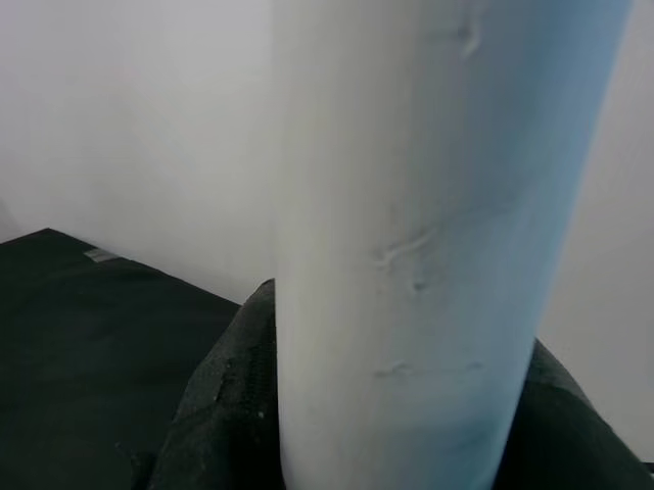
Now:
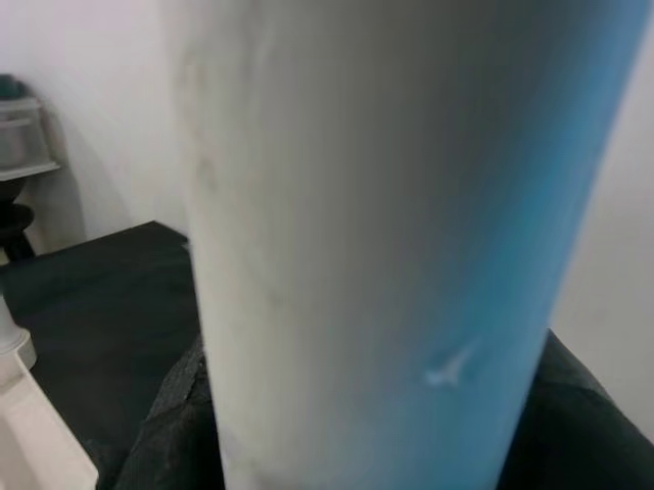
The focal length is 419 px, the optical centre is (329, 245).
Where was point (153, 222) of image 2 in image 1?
[48, 229]
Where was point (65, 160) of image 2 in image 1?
out of view
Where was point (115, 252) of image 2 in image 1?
[1, 266]
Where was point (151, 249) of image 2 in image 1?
[48, 260]
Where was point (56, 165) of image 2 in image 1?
out of view
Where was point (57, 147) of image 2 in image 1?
out of view
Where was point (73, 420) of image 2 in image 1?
out of view
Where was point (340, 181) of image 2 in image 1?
out of view
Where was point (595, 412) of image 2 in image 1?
on the gripper
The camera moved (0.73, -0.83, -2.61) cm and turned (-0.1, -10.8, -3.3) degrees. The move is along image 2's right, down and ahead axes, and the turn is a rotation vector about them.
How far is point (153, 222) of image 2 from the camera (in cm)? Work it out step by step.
In image 1: (48, 229)
Lens distortion: small
Corrected for the turn = (48, 229) rotated by (0.1, 10.8, 3.3) degrees = (152, 217)
Parallax in y = 217 - 222 = -5 px, too small to triangulate
Depth by eye: about 89.7 cm
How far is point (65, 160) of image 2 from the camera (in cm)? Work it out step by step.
In image 1: out of view, so can't triangulate
Depth by eye: about 97.8 cm
